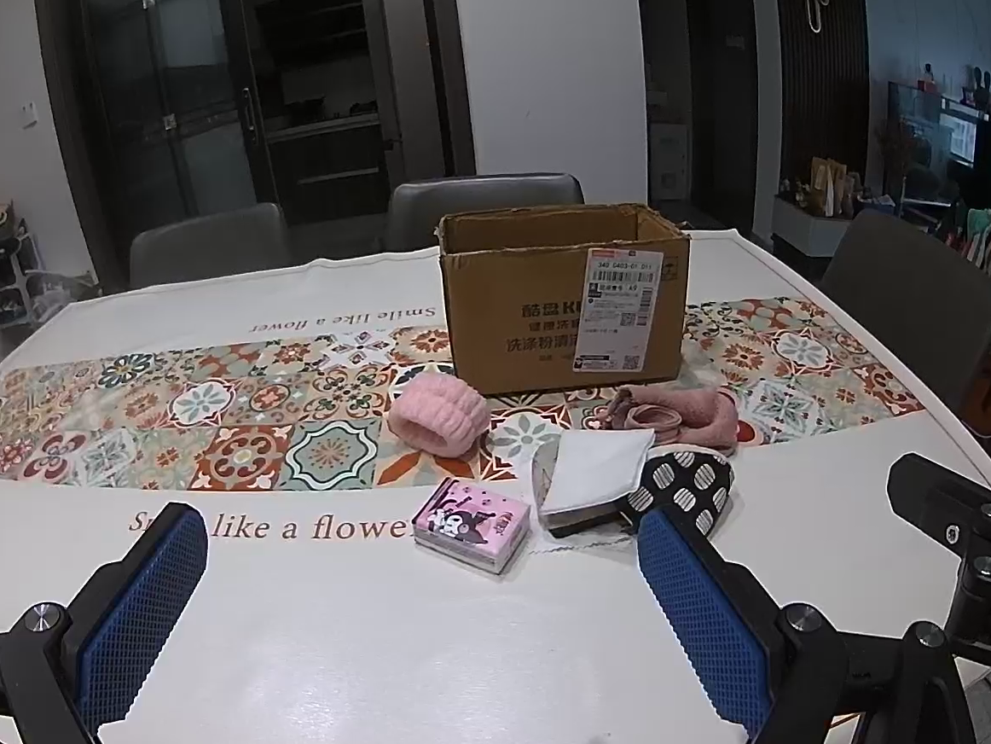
Input: What's the minimum gripper opening that fits around the pink cloth at (439, 415)?
Output: 7.5 cm
Input: The patterned tile runner at (264, 415) and the pink tissue pack at (472, 523): which is further from the camera?
Output: the patterned tile runner
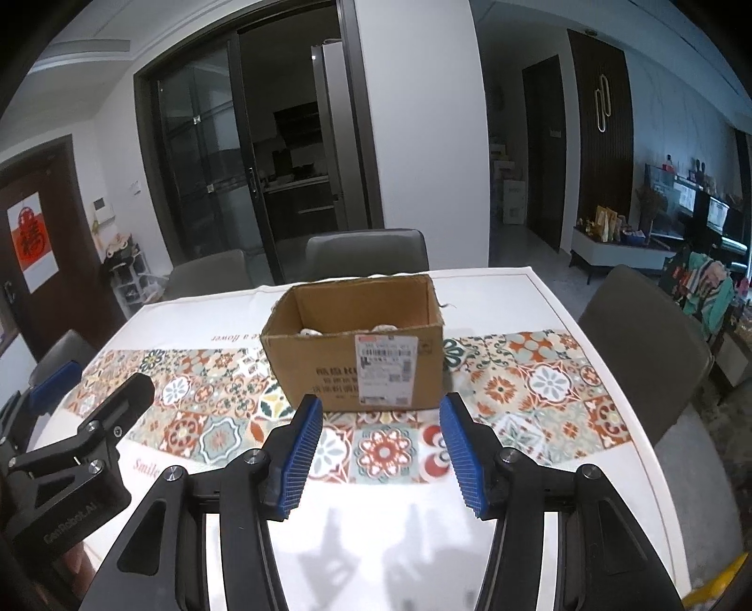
Input: What's the minimum gripper opening that fits around the box at (356, 368)?
Output: 22.7 cm
